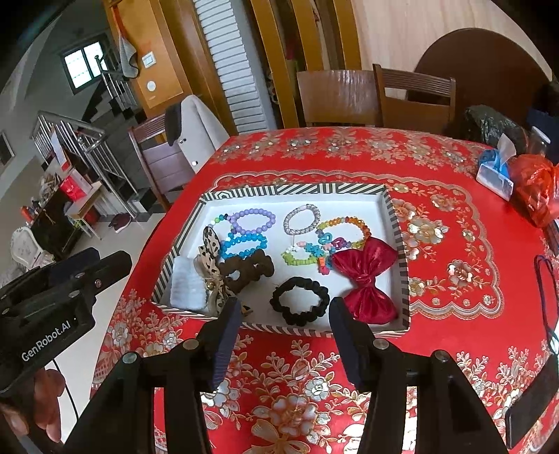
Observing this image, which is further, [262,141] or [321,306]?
[262,141]

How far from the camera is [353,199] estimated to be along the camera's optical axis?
13.27 inches

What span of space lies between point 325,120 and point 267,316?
95.4 cm

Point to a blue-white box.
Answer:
[494, 176]

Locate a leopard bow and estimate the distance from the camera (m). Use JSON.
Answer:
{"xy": [211, 265], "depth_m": 0.284}

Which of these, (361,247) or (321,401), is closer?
(321,401)

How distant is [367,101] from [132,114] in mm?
3419

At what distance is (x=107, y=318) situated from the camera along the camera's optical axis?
1.221 metres

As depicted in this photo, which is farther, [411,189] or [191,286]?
[411,189]

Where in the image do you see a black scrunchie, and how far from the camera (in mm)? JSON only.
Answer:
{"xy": [299, 300], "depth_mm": 256}

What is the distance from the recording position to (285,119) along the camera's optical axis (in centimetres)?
98.2

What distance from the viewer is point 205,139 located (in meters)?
0.791

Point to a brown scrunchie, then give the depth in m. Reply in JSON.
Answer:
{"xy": [246, 268], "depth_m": 0.286}

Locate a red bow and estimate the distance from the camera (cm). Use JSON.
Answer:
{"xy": [366, 279], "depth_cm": 23.3}

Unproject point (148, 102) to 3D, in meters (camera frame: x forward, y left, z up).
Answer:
(0.849, 0.764, 0.832)

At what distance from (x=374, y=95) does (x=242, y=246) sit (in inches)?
34.44

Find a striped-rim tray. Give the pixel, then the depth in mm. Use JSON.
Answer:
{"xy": [394, 224], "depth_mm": 262}

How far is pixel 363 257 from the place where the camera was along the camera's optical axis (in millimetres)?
250

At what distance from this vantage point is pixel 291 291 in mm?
266

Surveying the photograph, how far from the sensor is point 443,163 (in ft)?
1.220

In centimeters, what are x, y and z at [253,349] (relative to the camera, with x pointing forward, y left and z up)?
(23.4, 3.3, -12.0)

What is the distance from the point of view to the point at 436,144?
425mm

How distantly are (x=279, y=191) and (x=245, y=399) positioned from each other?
12.20 inches
